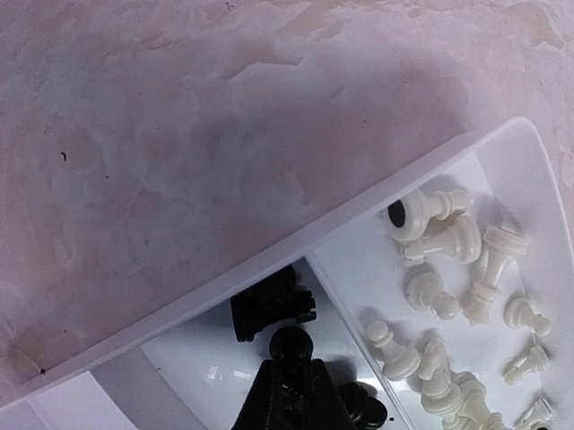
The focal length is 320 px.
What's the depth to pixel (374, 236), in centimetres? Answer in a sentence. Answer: From where the picture was taken, pixel (374, 236) is about 11.1 centimetres away.
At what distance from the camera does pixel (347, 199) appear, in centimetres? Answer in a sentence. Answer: From the lens, pixel (347, 199) is about 11.1 centimetres away.
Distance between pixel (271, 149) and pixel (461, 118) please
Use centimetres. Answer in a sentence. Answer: Pixel (271, 149) and pixel (461, 118) sit about 7.7 centimetres from each other.
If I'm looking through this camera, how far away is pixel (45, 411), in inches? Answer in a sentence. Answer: From the lens, pixel (45, 411) is about 4.5 inches away.
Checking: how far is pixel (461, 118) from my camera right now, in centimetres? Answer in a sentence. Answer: Along the camera's viewing axis, pixel (461, 118) is 11.1 centimetres out.
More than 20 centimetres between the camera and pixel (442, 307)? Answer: No.
